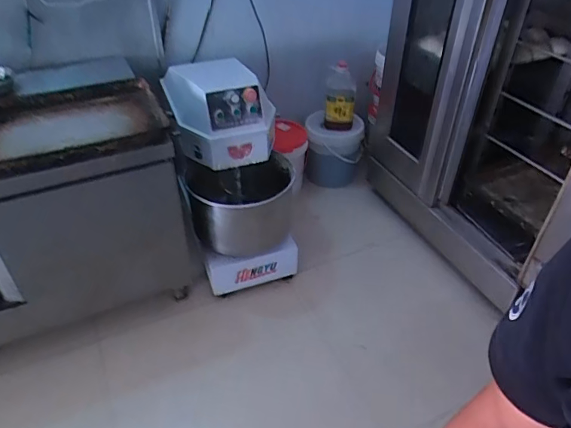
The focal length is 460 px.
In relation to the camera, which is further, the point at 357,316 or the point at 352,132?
the point at 352,132

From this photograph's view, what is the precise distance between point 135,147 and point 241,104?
0.478 m

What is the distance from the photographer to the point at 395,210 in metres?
2.286

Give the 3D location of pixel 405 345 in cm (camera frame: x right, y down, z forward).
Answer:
(49.1, 53.9, 188.9)

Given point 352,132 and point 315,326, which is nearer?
point 315,326

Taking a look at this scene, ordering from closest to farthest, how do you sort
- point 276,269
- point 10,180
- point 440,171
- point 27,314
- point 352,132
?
point 10,180, point 27,314, point 440,171, point 276,269, point 352,132

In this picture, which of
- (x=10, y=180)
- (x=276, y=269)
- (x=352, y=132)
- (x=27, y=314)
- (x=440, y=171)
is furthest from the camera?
(x=352, y=132)

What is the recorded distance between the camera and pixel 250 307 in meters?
1.937

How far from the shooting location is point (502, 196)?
1724 millimetres

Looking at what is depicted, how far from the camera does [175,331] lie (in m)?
1.849

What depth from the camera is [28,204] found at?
1.352 metres

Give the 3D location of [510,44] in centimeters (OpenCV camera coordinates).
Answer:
(67.6, -51.0, 138.8)

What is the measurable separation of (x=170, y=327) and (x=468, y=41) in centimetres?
146.4

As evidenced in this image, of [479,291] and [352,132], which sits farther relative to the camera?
[352,132]

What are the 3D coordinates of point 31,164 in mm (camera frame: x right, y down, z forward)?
(-721, -140, 1290)

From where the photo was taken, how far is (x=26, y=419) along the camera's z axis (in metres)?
1.543

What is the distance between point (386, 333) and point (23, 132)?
1.537 meters

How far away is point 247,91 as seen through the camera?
1689 mm

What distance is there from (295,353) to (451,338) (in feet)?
2.072

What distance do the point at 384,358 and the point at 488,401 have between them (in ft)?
4.916

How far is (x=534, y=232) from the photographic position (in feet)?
5.544

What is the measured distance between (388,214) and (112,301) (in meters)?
1.317

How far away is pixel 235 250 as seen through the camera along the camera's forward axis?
70.35 inches
